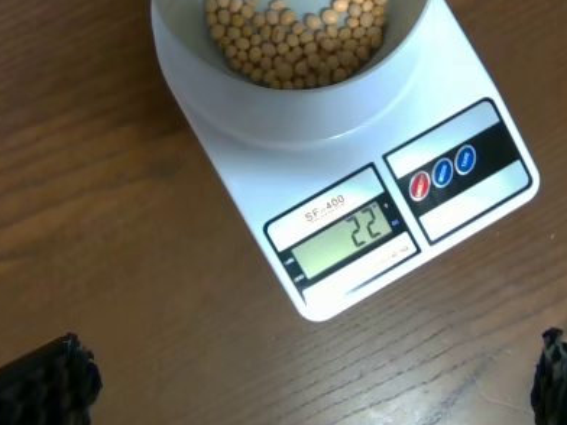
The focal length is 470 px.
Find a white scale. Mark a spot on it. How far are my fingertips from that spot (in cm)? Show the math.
Where the fingertips would meet: at (312, 368), depth ≈ 9.5 cm
White scale: at (357, 204), depth ≈ 25.0 cm
Forward = object depth - fingertip depth = 25.0 - 9.5 = 15.5 cm
Right of the fingertips ≈ 2.3 cm
Down from the fingertips ≈ -3.3 cm
Straight-line distance = √(forward² + right² + down²) = √(15.5² + 2.3² + (-3.3)²) = 16.0 cm
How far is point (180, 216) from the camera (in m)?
0.27
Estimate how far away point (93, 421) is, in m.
0.26
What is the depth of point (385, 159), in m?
0.25
